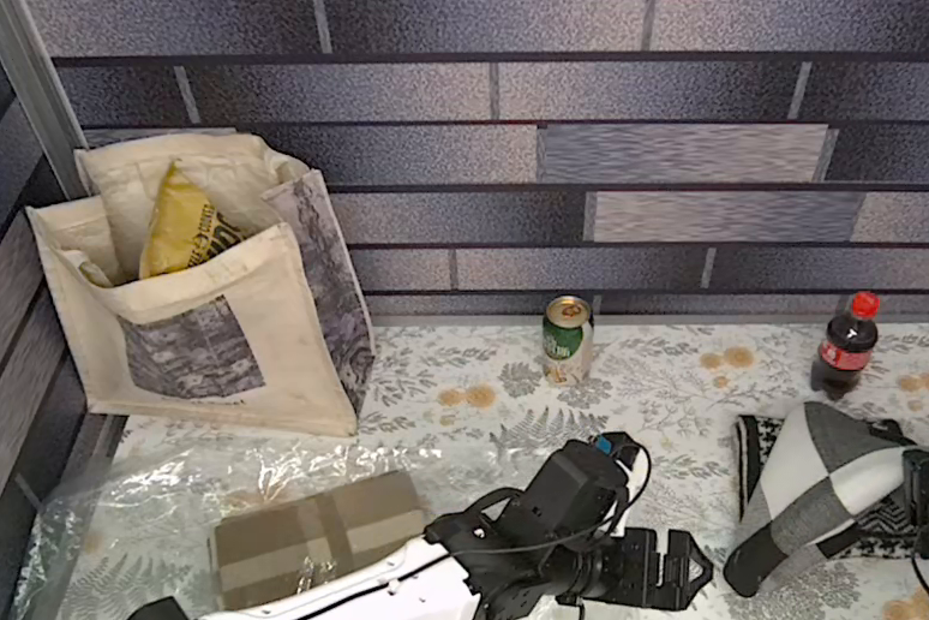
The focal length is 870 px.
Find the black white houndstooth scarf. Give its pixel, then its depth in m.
(881, 538), 0.985 m
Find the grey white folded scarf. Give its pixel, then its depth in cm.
(829, 472), 89.4 cm
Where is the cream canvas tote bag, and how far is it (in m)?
(275, 333), 1.011 m
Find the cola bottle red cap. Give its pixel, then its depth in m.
(844, 358), 1.077 m
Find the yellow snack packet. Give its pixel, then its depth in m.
(186, 231), 0.996 m
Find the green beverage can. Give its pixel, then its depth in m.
(568, 322), 1.085 m
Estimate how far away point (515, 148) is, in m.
1.07
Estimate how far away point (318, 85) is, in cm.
100.0
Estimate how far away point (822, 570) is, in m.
0.98
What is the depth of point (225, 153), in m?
1.06
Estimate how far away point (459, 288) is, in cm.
123.9
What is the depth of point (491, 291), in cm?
124.2
